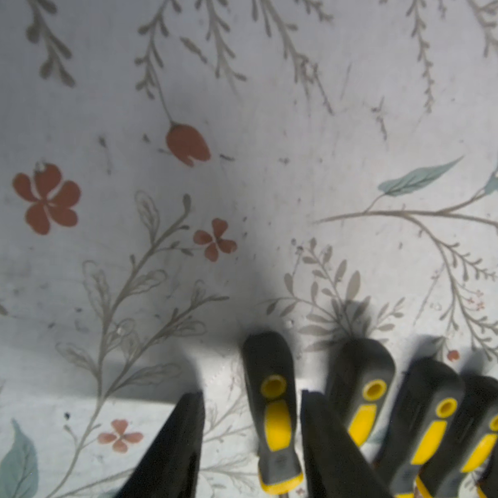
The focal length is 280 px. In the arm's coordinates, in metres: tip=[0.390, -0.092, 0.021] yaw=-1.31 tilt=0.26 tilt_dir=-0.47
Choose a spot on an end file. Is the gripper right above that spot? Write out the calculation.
End file: pixel (275, 413)
Spot straight below the gripper: (248, 406)
Gap right in the picture ≈ 0.007 m
Gap up in the picture ≈ 0.006 m, ignoring height (the point only appears below the landing spot because of the viewpoint)
Picture right, in the arm's axes = (cos(yaw), sin(yaw)) = (cos(-1.31), sin(-1.31)) = (0.258, -0.966)
Picture up, in the arm's axes = (-sin(yaw), cos(yaw)) = (0.966, 0.258)
Move = gap right * picture right + gap up * picture up = 0.007 * (0.258, -0.966) + 0.006 * (0.966, 0.258) = (0.008, -0.005) m
Goal = tip + move = (0.390, -0.092) + (0.008, -0.005) = (0.398, -0.097) m
Length of the move = sqrt(0.008^2 + (-0.005)^2) = 0.009 m
Lined up (within 0.02 m)? 0.009 < 0.02, so yes
